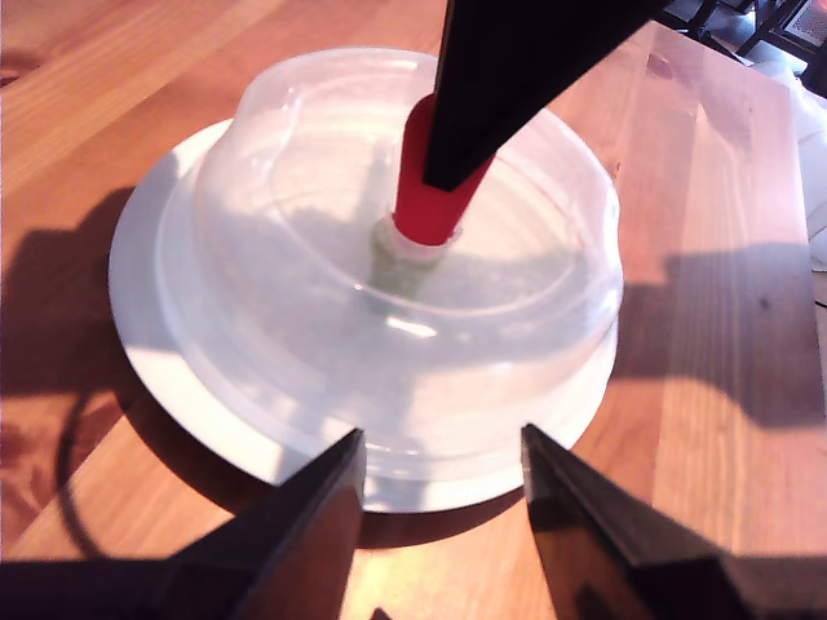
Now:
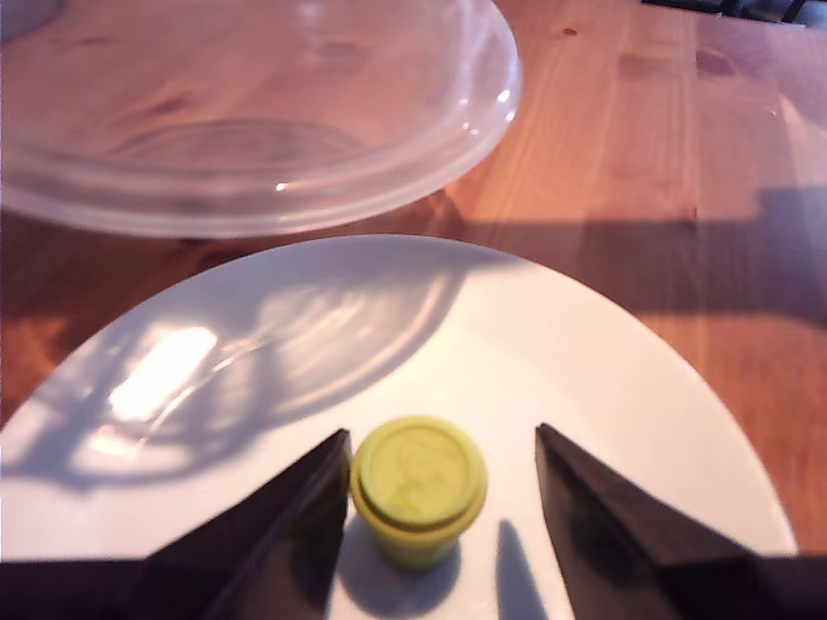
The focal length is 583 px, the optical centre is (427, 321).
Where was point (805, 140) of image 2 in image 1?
[705, 138]
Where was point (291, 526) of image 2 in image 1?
on the gripper
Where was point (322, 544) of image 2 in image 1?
on the gripper
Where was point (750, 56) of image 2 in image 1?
[687, 68]
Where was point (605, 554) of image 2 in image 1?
on the gripper
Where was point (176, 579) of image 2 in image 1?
on the gripper
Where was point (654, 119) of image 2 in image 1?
[607, 95]
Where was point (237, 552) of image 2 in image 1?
on the gripper
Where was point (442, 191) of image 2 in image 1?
hidden
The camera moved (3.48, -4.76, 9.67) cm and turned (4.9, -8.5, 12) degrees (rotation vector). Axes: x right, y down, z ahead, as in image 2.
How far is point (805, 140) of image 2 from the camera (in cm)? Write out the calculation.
Same point in image 1: (705, 138)
Lens distortion: small
Corrected for the turn = (705, 138) rotated by (-4.9, 8.5, -12) degrees = (766, 114)
Disparity in x = 766 - 805 = -39 px
Pixels from centre = 766 - 427 = 339 px
Depth = (focal length * move right - pixels from centre * move ahead) / disparity = (583 * 3.48 - 339 * 9.67) / (-39) = (2028.84 - 3278.13) / (-39) = -1249.29 / (-39) = 32.0 cm
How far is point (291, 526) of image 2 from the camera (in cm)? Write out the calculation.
Same point in image 1: it moves with the camera, so can't triangulate
Estimated depth: about 9.3 cm
